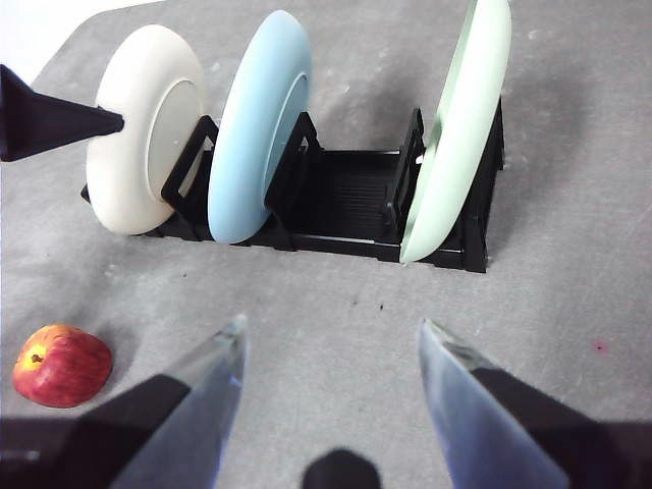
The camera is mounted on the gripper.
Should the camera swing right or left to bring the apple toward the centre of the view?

left

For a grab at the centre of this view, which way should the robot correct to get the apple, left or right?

left

